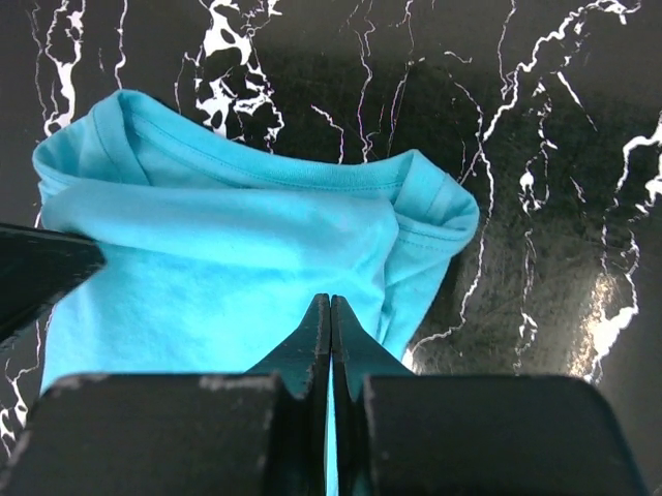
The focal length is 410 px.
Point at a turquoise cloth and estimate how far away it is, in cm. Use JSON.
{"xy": [221, 235], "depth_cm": 18.3}
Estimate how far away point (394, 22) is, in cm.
19.4
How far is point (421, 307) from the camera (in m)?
0.202
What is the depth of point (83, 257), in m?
0.178
